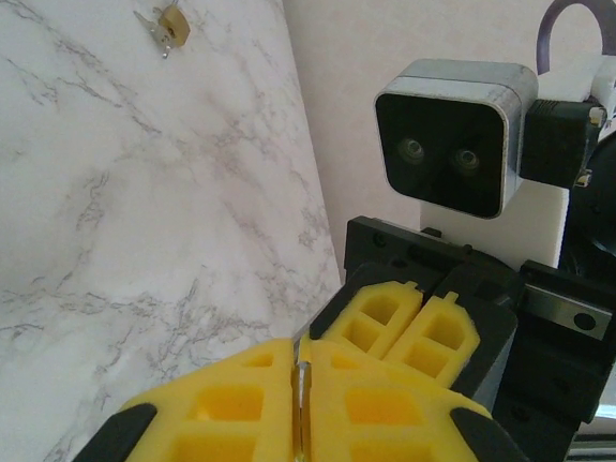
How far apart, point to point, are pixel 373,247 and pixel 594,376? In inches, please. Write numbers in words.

three inches

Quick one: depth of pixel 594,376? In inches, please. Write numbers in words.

five inches

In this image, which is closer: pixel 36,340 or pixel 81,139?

pixel 36,340

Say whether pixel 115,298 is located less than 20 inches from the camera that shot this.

yes

